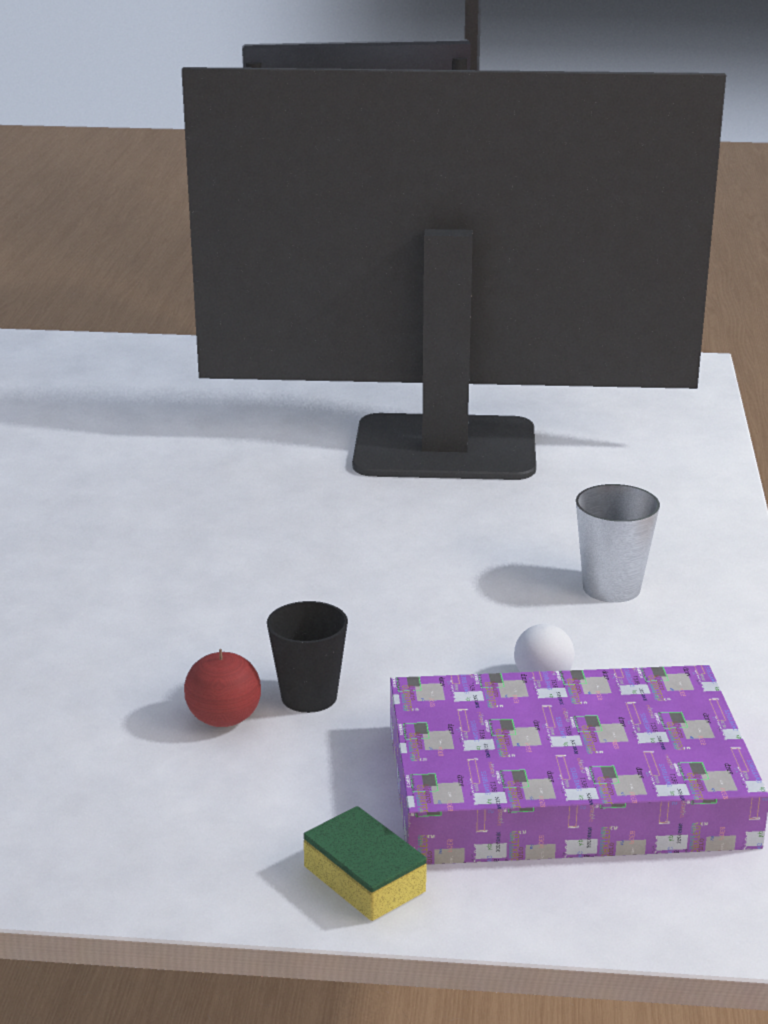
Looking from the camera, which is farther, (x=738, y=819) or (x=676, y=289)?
(x=676, y=289)

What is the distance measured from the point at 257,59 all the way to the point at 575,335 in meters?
1.32

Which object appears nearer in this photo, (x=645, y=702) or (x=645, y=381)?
(x=645, y=702)

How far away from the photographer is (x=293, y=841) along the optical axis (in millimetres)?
1366

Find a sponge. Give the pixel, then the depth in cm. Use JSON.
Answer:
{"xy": [365, 862], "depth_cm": 128.8}

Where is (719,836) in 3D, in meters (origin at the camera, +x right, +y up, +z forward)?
(0.271, -0.262, 1.347)

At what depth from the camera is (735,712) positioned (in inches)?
60.33

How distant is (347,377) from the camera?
2.00m

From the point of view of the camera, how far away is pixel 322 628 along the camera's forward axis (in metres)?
1.55

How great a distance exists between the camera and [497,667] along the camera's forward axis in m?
1.60

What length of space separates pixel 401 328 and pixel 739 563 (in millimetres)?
489

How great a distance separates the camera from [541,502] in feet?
6.28

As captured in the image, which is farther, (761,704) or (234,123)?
(234,123)

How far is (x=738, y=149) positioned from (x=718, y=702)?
14.760 feet

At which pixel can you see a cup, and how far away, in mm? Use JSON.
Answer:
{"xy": [308, 661], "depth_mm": 1498}

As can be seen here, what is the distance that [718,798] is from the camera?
1329 mm

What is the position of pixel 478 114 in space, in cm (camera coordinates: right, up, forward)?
(10.5, 44.2, 185.3)

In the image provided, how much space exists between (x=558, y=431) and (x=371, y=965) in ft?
3.20

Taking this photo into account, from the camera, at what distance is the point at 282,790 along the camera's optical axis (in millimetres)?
1427
